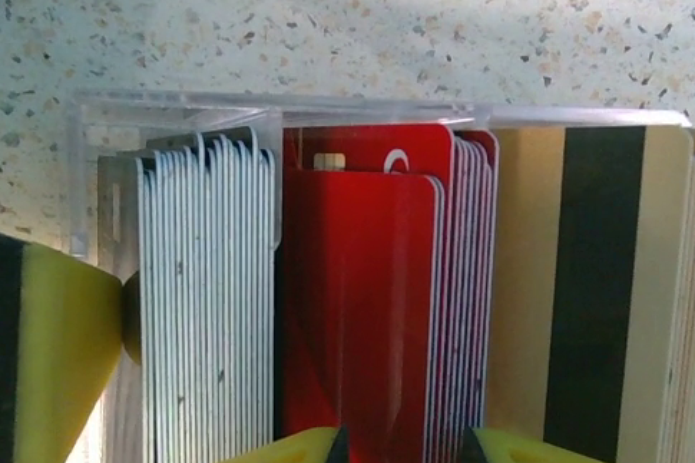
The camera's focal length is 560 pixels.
**Question:** So that the arms' paths don't cross, which object should the left-hand arm in the image handle, the red card at (368, 328) or the credit cards at (209, 297)?
1: the red card
2: the credit cards
**Answer:** 2: the credit cards

**Question:** Suppose the credit cards at (209, 297) leans over sideways onto the red card at (368, 328). Which side of the credit cards at (209, 297) should be propped, right or left, camera's view?
1: right
2: left
**Answer:** 1: right

